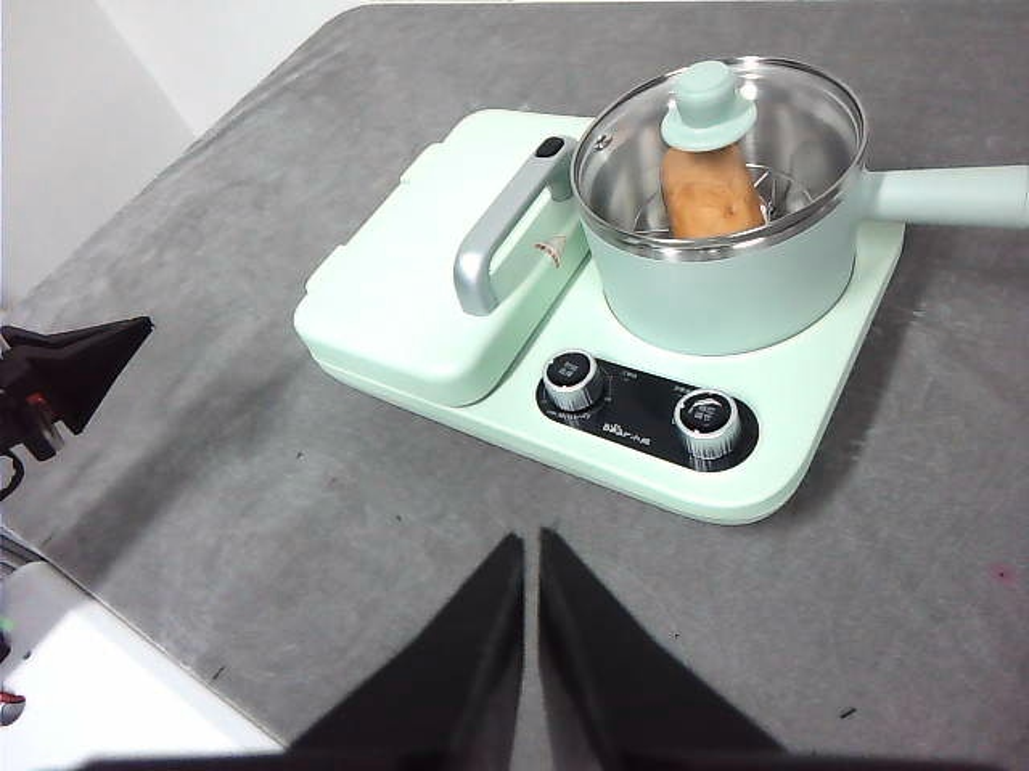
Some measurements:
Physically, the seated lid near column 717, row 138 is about 15.2 cm in length.
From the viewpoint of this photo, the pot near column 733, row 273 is 36.9 cm away.
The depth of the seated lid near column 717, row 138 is 37.4 cm.
